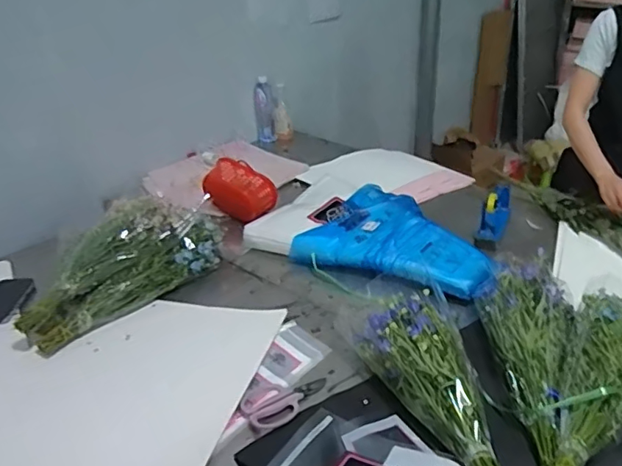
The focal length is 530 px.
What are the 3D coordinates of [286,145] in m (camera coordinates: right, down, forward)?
(-0.079, -0.321, 2.038)

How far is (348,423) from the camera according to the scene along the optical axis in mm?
901

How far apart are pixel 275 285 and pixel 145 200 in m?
0.355

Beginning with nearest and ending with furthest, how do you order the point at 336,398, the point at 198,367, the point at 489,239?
the point at 336,398 → the point at 198,367 → the point at 489,239

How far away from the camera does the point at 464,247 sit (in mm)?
1254

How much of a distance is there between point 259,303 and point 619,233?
936 mm

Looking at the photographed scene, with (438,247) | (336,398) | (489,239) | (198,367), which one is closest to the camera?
(336,398)

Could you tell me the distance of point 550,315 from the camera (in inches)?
38.36

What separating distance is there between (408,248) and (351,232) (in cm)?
15.0

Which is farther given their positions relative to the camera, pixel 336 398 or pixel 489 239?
pixel 489 239

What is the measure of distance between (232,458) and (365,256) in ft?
1.844

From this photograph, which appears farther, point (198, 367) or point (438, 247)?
point (438, 247)

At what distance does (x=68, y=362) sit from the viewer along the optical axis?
1.080m

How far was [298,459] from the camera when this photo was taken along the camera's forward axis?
79.7cm

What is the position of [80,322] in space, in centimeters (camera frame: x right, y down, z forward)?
(-43.8, 17.7, 112.0)

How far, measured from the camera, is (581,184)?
1.569 m

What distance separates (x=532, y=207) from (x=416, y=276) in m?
0.623

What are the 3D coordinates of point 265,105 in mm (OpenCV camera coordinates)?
(-156, -469, 2042)

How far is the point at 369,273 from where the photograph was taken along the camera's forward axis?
125.1cm

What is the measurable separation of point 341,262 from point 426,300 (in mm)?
333

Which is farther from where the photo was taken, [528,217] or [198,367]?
[528,217]

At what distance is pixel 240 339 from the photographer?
111.5 cm

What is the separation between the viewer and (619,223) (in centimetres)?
130.8
